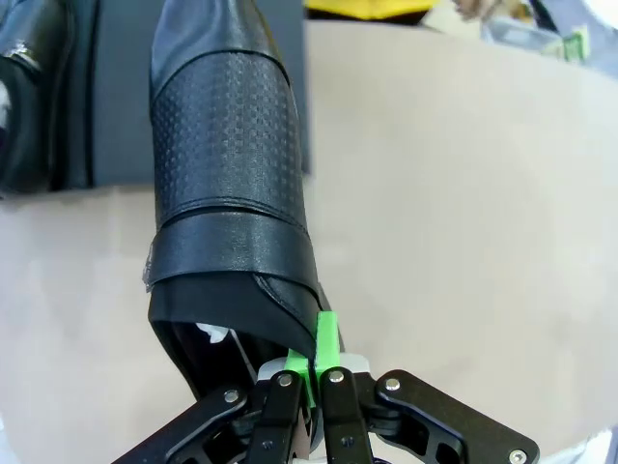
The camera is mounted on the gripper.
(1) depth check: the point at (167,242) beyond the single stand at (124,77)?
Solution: No.
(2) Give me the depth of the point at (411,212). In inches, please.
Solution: 14.7 inches.
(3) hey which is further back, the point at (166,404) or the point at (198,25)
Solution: The point at (166,404).
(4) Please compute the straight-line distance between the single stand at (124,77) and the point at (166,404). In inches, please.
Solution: 13.6 inches.
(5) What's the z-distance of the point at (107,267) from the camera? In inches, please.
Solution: 13.8 inches.
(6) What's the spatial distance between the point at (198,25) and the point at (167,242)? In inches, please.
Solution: 3.6 inches.
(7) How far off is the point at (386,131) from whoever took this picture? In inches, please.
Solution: 14.9 inches.
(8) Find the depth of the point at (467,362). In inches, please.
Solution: 14.3 inches.
